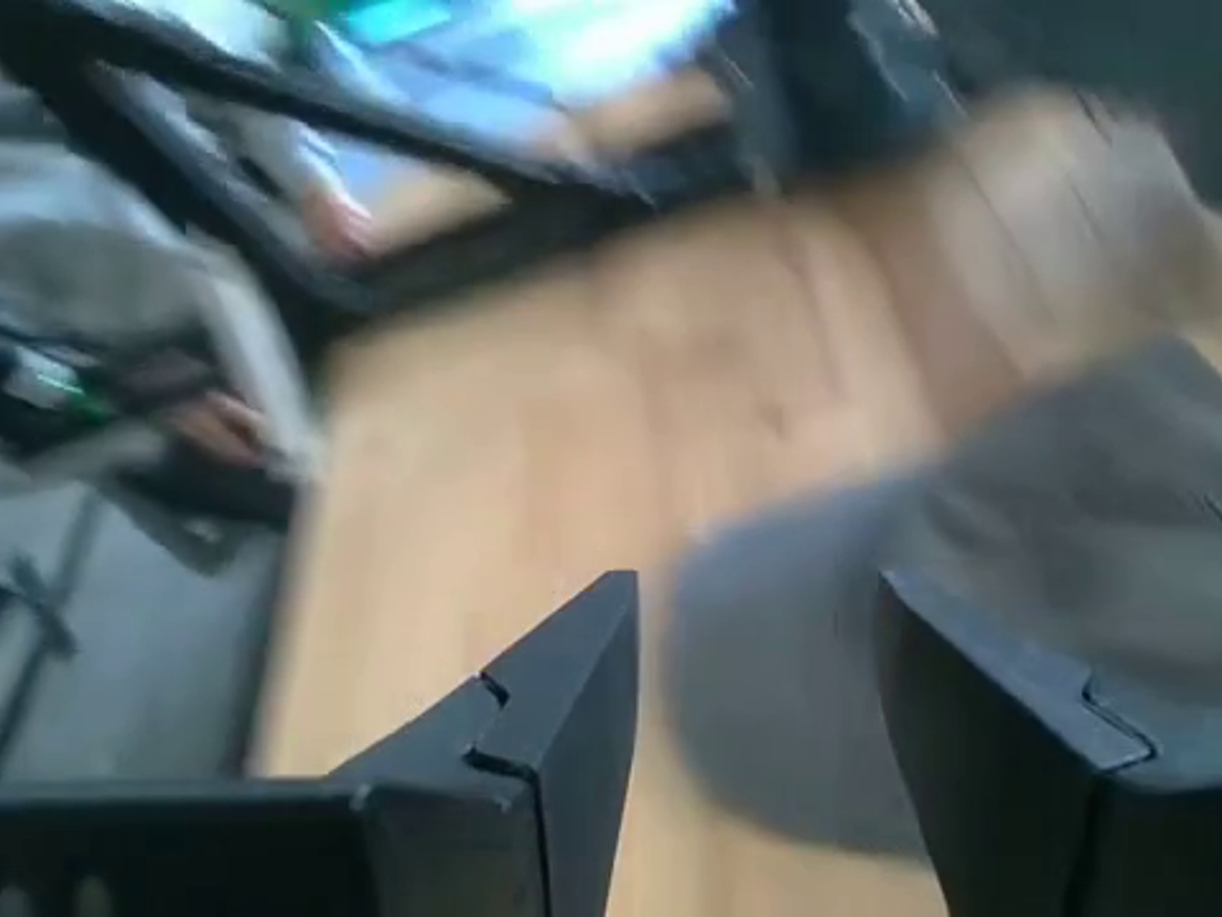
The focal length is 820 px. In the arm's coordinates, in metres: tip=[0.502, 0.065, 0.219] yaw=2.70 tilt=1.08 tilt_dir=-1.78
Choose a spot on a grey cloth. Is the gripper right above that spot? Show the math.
Grey cloth: pixel (1113, 520)
Where the gripper would land: (980, 902)
Offset right in the image ≈ 0.068 m
Offset up in the image ≈ 0.092 m
Image right, in the arm's axes = (cos(yaw), sin(yaw)) = (cos(2.70), sin(2.70)) = (-0.904, 0.427)
Image up, in the arm's axes = (-sin(yaw), cos(yaw)) = (-0.427, -0.904)
Move = offset right × image right + offset up × image up = 0.068 × (-0.904, 0.427) + 0.092 × (-0.427, -0.904) = (-0.101, -0.054) m
New position = tip + move = (0.502, 0.065) + (-0.101, -0.054) = (0.401, 0.011) m
Length of the move = √((-0.101)² + (-0.054)²) = 0.115 m
Lined up (within 0.02 m)? 0.115 ≥ 0.02, so no
